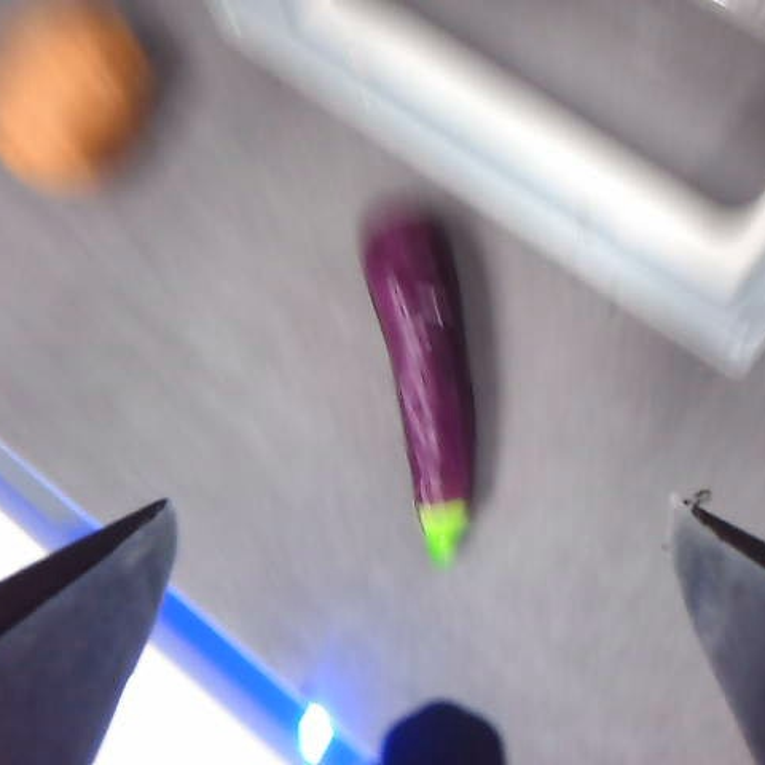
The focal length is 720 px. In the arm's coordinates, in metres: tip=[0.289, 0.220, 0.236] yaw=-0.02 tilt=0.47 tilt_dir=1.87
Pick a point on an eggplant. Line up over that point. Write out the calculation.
Eggplant: at (407, 251)
Spot straight below the gripper: (497, 467)
Offset right in the picture ≈ -0.042 m
Offset up in the picture ≈ 0.101 m
Picture right, in the arm's axes = (cos(yaw), sin(yaw)) = (cos(-0.02), sin(-0.02)) = (1.000, -0.020)
Picture up, in the arm's axes = (-sin(yaw), cos(yaw)) = (0.020, 1.000)
Move = offset right × picture right + offset up × picture up = -0.042 × (1.000, -0.020) + 0.101 × (0.020, 1.000) = (-0.040, 0.102) m
New position = tip + move = (0.289, 0.220) + (-0.040, 0.102) = (0.249, 0.322) m
Length of the move = √((-0.040)² + 0.102²) = 0.110 m
Lined up before the move (within 0.02 m)? 0.110 ≥ 0.02, so no
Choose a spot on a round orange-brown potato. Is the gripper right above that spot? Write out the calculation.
Round orange-brown potato: at (62, 80)
Spot straight below the gripper: (497, 467)
Offset right in the picture ≈ -0.201 m
Offset up in the picture ≈ 0.177 m
Picture right, in the arm's axes = (cos(yaw), sin(yaw)) = (cos(-0.02), sin(-0.02)) = (1.000, -0.020)
Picture up, in the arm's axes = (-sin(yaw), cos(yaw)) = (0.020, 1.000)
Move = offset right × picture right + offset up × picture up = -0.201 × (1.000, -0.020) + 0.177 × (0.020, 1.000) = (-0.197, 0.181) m
New position = tip + move = (0.289, 0.220) + (-0.197, 0.181) = (0.092, 0.401) m
Length of the move = √((-0.197)² + 0.181²) = 0.268 m
Lined up (within 0.02 m)? 0.268 ≥ 0.02, so no
